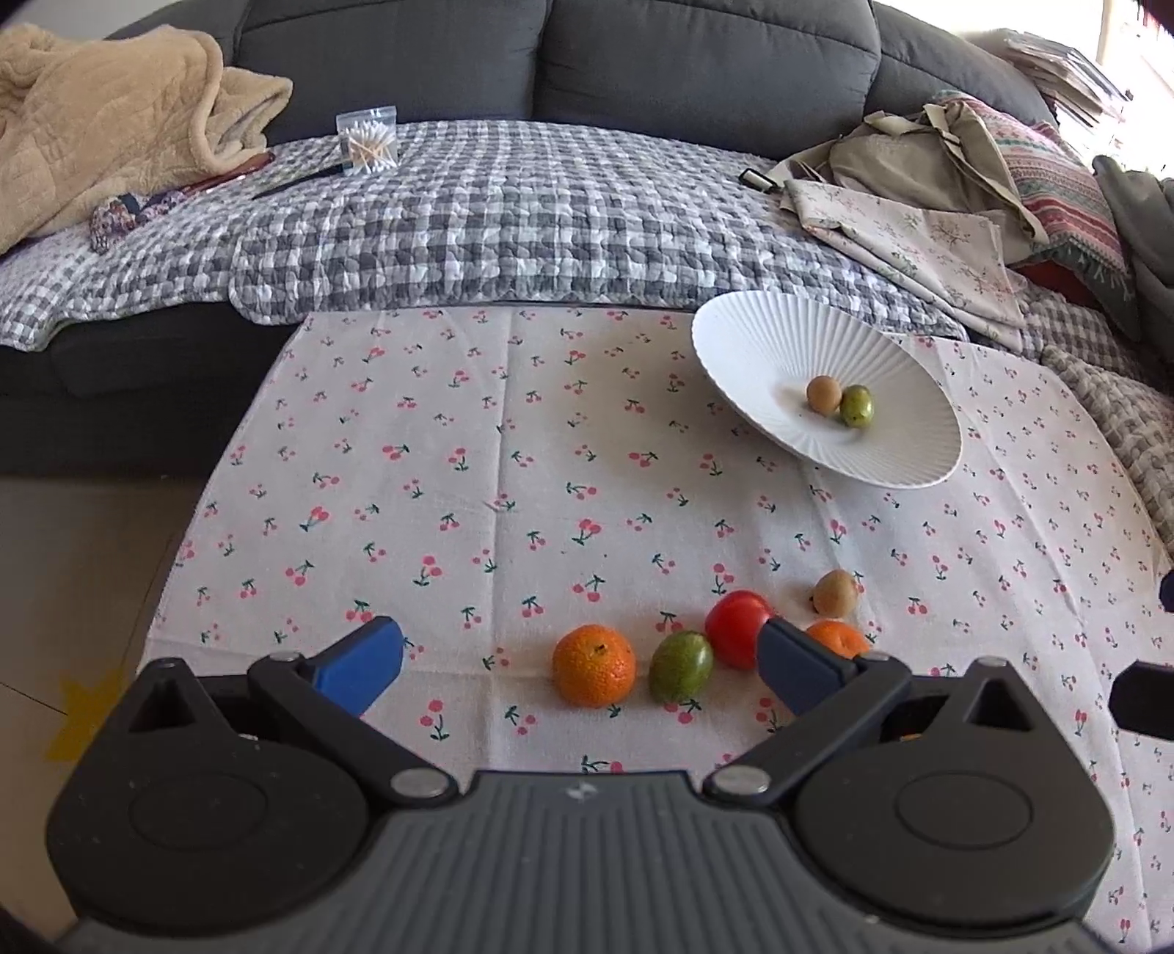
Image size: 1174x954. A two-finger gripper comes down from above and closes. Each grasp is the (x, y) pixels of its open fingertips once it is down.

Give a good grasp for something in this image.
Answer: [[583, 601], [599, 750]]

